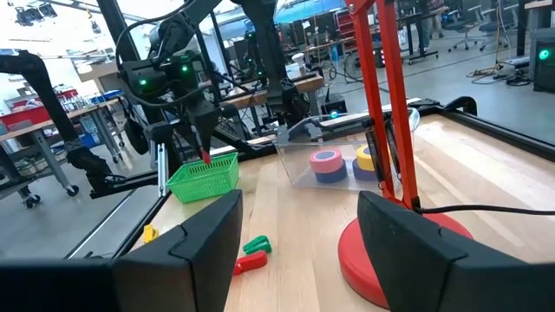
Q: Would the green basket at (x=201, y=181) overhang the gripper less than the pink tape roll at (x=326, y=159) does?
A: no
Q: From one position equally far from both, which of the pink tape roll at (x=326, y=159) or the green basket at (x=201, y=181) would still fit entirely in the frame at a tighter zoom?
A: the pink tape roll
